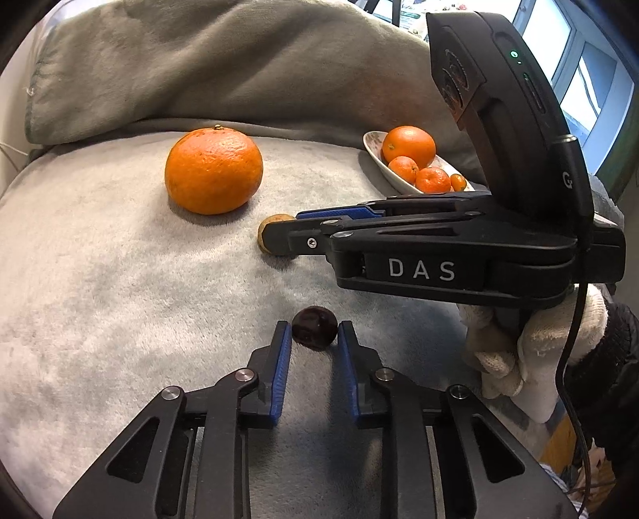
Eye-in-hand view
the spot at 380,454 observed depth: 9 centimeters
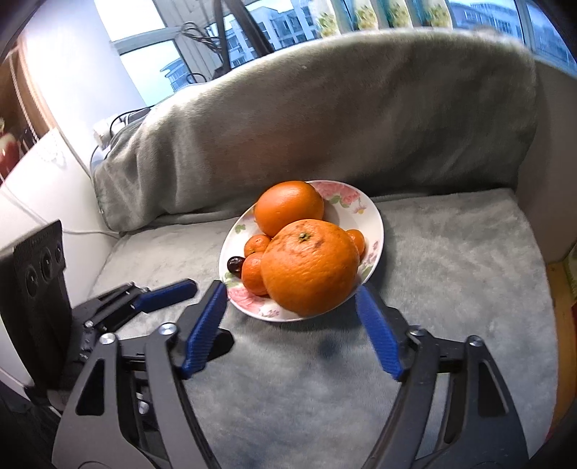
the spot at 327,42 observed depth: 15 centimeters
